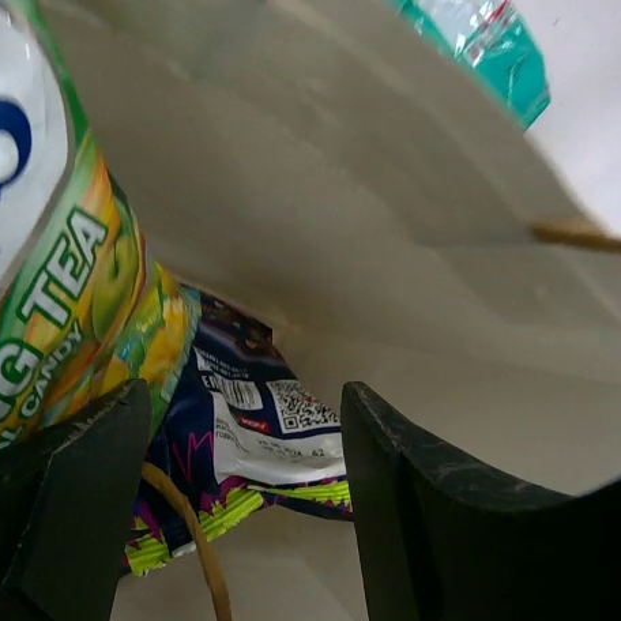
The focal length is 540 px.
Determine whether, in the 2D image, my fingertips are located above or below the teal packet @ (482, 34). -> below
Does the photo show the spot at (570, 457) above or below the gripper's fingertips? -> below
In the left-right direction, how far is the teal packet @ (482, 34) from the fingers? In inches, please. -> 6.2 inches to the right
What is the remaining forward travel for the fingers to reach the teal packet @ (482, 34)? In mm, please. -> 318 millimetres
